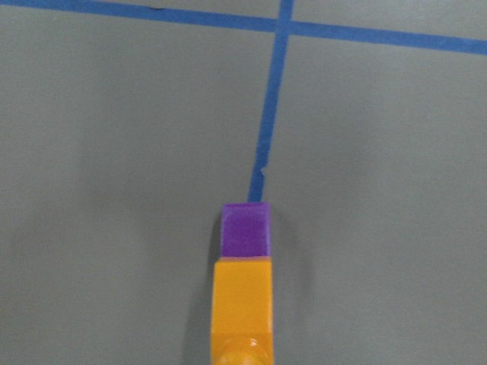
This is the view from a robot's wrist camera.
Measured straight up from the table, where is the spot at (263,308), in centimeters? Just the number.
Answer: 6.5
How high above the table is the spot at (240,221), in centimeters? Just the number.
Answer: 2.5
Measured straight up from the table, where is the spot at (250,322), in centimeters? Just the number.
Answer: 6.8
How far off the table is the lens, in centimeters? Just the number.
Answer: 26.4
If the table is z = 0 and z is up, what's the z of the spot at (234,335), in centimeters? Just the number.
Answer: 7.1
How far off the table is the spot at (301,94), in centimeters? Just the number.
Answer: 0.0
